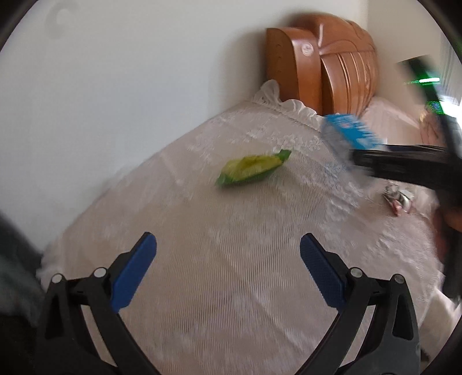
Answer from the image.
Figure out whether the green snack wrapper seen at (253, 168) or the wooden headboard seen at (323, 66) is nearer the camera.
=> the green snack wrapper
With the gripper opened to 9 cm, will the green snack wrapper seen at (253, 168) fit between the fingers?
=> yes
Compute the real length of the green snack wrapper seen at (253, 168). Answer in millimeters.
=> 95 mm
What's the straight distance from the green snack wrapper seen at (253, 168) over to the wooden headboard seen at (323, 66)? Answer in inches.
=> 15.8 in
